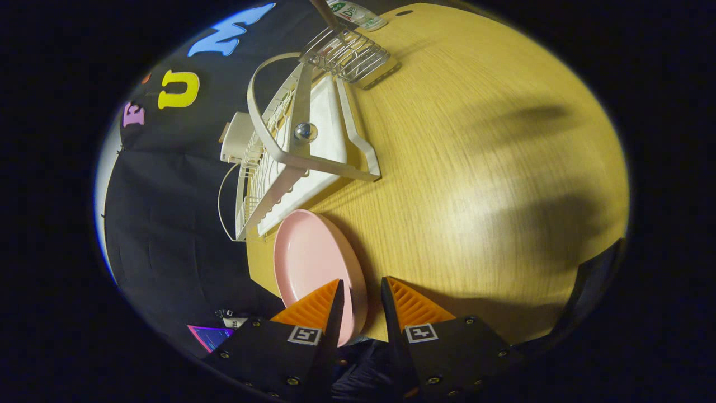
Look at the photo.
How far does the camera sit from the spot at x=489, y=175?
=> about 0.097m
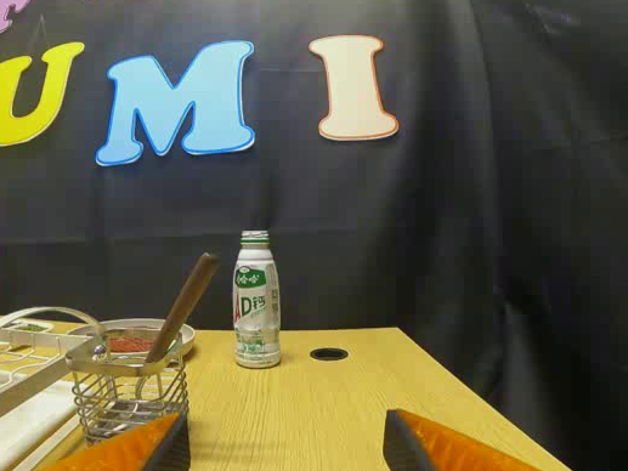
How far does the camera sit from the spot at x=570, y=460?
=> about 0.494m
